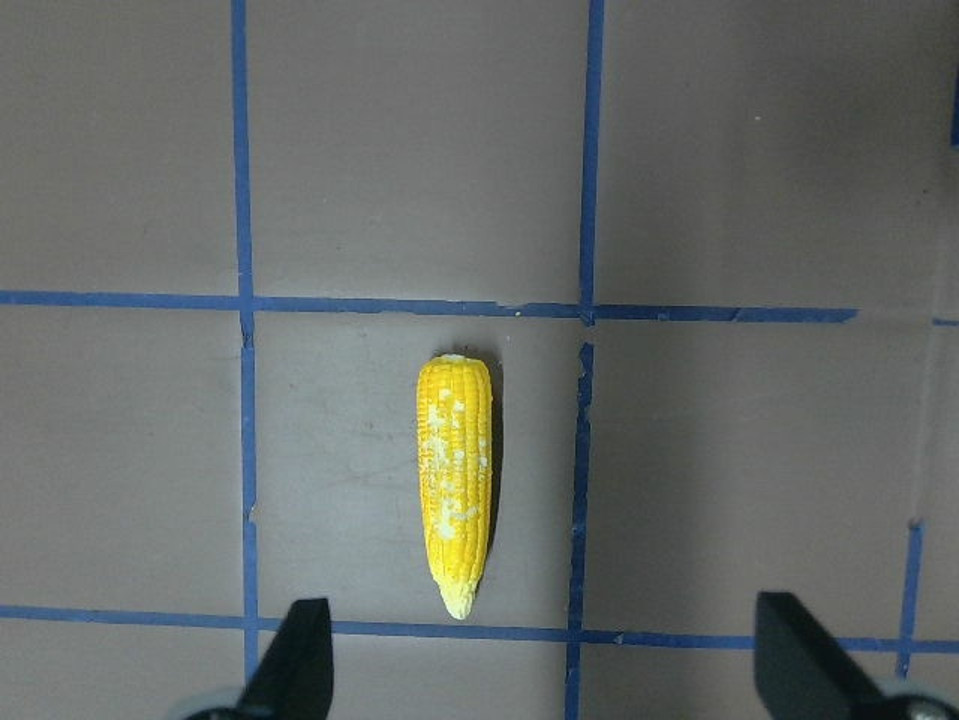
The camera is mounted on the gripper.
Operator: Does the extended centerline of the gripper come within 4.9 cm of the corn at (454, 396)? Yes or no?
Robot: Yes
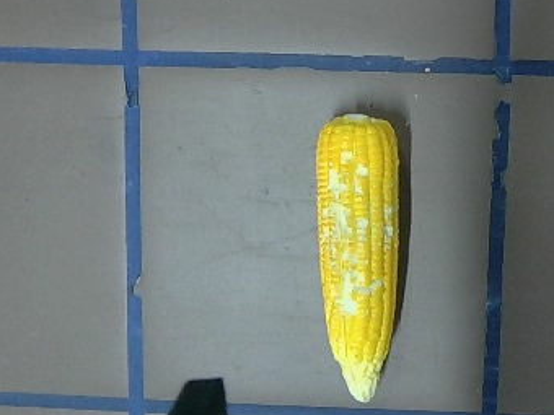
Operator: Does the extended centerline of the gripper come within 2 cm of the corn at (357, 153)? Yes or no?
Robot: No
